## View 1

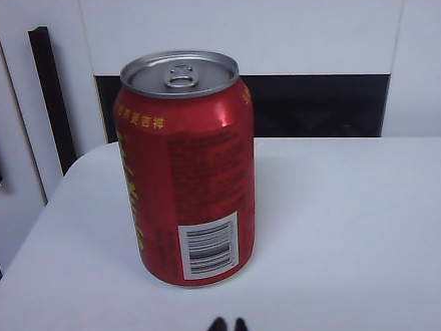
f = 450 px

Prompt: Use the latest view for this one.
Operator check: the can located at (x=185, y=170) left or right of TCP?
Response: Left

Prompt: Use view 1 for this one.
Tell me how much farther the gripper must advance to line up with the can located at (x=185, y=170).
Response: 11 cm

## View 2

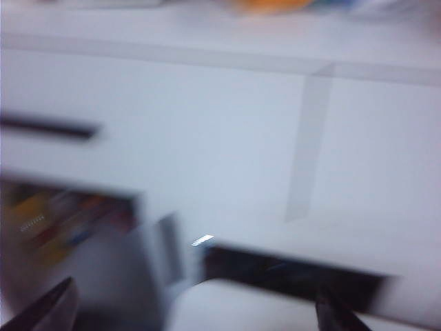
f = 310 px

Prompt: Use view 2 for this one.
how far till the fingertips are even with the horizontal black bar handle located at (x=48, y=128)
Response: 27 cm

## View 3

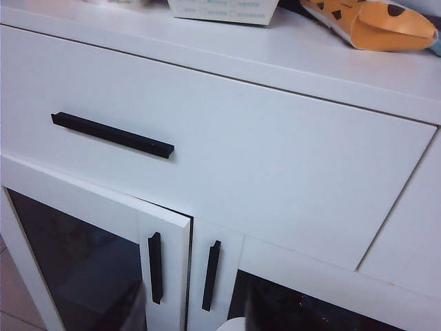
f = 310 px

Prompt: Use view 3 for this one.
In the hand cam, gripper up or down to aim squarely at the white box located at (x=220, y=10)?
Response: Up

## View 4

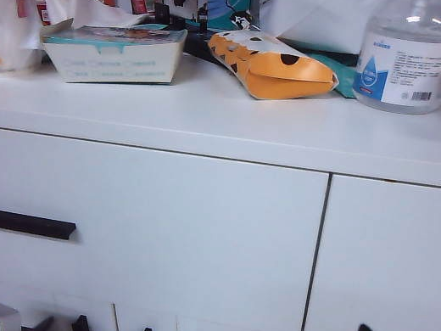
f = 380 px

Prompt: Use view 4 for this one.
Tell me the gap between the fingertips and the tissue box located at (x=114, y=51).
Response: 34 cm

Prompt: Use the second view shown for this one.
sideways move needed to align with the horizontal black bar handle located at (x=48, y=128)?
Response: 20 cm left

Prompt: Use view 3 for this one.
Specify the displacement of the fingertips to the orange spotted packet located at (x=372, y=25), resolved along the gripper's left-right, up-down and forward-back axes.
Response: 14 cm right, 4 cm up and 27 cm forward

